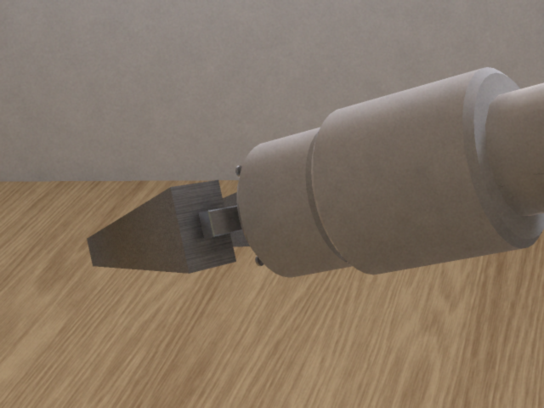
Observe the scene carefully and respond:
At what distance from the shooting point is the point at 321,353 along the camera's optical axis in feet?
6.81

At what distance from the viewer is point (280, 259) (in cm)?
47.2

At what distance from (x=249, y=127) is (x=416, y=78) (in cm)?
41.0

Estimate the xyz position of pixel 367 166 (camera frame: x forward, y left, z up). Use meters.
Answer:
(0.428, -0.036, 0.014)

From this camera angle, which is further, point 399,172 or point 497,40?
point 497,40

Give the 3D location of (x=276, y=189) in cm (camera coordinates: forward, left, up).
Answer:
(46.0, -0.2, 0.6)

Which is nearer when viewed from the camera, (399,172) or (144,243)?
(399,172)

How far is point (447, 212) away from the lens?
0.41 metres

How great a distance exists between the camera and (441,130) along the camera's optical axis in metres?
0.41

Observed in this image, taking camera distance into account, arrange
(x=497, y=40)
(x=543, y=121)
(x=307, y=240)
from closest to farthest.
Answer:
1. (x=543, y=121)
2. (x=307, y=240)
3. (x=497, y=40)

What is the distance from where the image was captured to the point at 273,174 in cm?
46.3

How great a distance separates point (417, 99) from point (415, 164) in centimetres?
2.8

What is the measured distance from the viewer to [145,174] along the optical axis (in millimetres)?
2747

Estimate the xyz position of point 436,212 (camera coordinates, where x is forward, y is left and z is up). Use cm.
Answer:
(41.7, -6.1, -0.3)

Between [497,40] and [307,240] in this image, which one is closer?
[307,240]

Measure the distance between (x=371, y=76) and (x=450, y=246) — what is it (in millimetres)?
2226

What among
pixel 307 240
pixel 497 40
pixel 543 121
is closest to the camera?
pixel 543 121

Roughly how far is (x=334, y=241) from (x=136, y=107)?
226.4cm

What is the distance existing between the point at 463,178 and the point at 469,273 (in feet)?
6.43

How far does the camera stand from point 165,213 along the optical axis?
462mm

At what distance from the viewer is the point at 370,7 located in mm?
2551

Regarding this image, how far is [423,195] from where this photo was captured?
41.6cm
